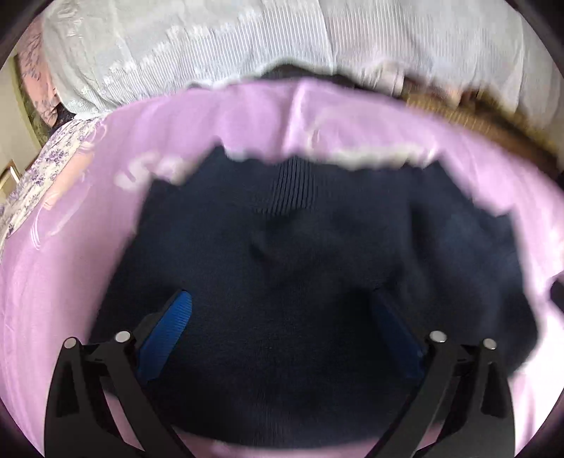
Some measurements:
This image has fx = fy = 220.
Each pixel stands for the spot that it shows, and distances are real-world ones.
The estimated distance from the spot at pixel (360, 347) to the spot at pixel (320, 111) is 27.7 cm.
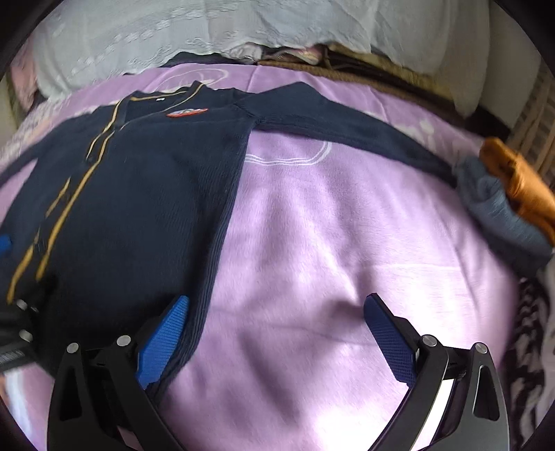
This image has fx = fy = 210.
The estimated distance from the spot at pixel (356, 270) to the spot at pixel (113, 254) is 15.1 cm.
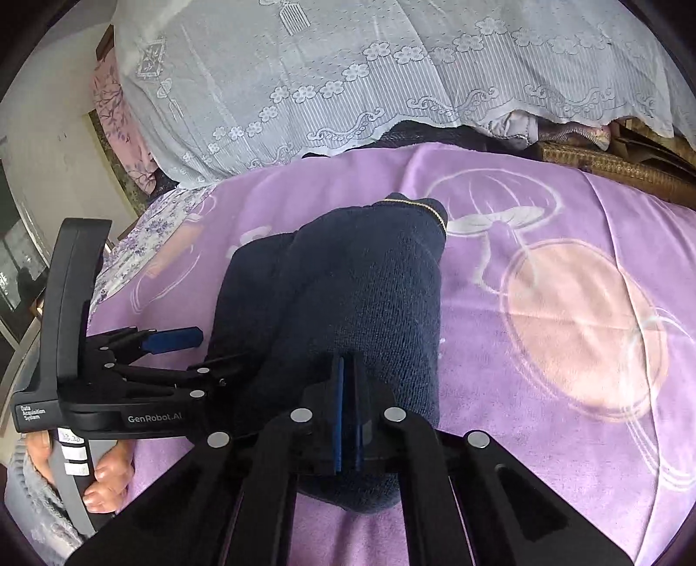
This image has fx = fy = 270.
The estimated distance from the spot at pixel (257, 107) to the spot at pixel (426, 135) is 38.8 cm.
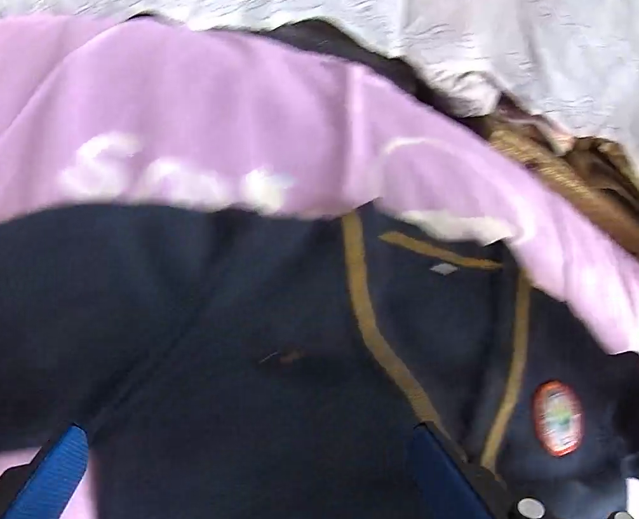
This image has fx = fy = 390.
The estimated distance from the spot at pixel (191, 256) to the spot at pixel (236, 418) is 8.6 cm.
